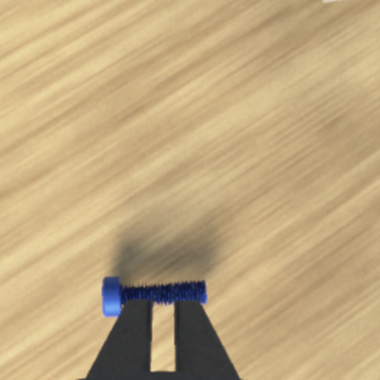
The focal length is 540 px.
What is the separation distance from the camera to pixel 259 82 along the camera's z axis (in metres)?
0.237

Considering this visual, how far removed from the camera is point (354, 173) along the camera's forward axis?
236 mm

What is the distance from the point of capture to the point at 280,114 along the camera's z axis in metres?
0.236

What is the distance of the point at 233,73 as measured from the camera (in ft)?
0.776

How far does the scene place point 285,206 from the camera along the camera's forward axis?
23.1 centimetres

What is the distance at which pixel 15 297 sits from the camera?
0.215m
